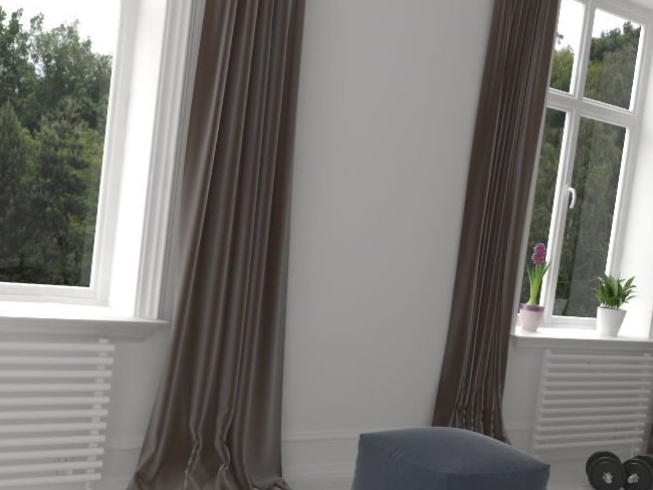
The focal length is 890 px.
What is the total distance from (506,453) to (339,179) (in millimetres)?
1377

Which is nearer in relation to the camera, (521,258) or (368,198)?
(368,198)

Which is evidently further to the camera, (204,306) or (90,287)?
(90,287)

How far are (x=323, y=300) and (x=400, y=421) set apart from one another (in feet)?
2.45

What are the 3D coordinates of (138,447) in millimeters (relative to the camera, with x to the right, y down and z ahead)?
(-721, 776, 3416)

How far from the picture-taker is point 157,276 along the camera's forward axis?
3413 millimetres

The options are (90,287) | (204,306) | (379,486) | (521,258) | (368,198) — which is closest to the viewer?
(379,486)

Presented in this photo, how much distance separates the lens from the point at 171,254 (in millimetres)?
3435

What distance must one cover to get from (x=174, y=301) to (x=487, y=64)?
6.13 ft

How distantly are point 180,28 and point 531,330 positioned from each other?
2471 millimetres

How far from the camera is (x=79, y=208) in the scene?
3597mm

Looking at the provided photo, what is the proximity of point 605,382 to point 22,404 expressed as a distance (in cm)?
306

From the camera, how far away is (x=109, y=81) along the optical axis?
3616 mm

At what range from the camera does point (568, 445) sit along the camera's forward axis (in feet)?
15.2

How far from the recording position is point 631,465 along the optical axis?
4182 millimetres

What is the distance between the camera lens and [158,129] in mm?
3391

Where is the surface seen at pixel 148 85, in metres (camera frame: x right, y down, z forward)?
(-0.67, -0.60, 3.46)

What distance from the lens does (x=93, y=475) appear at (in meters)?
3.23

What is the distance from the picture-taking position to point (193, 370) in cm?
341

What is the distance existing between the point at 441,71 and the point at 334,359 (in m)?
1.39

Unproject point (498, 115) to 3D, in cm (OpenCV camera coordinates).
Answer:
(82, -61, 423)

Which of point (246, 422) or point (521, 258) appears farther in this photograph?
point (521, 258)

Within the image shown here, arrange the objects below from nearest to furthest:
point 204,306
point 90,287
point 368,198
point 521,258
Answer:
point 204,306 < point 90,287 < point 368,198 < point 521,258
